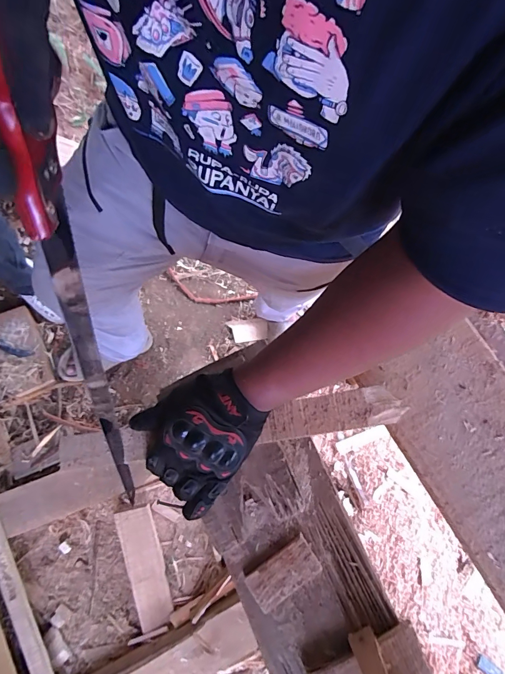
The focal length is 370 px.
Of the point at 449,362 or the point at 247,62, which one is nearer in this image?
the point at 247,62

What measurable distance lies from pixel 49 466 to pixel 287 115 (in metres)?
1.138

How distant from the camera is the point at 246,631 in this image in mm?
936

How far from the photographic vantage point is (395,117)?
0.628 ft

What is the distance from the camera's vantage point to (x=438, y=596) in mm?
1061

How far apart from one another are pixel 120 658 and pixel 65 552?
0.995ft

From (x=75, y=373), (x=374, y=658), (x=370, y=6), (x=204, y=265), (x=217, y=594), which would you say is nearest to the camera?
(x=370, y=6)

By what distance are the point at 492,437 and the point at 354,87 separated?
1.434 feet

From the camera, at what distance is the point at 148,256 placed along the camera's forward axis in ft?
2.011

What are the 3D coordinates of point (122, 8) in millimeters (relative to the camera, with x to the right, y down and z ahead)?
(-79, -198, 224)

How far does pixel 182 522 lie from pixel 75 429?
42.1 cm

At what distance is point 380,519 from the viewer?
1.029m

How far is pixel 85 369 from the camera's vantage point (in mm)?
1149

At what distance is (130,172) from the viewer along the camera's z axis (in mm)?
512

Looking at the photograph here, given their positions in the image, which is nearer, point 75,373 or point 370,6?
point 370,6

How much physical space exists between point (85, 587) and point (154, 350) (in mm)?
688

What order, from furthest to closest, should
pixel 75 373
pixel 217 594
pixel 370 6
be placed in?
1. pixel 75 373
2. pixel 217 594
3. pixel 370 6

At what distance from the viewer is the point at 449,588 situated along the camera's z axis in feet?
3.610

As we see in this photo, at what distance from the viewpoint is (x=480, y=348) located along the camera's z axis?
47.8cm

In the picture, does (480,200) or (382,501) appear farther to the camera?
(382,501)

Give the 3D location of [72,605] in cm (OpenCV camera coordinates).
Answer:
(-48.7, 72.7, 100.6)

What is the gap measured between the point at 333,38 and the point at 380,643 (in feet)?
1.713

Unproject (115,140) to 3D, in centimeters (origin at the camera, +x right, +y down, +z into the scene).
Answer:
(-18.3, -26.2, 49.7)
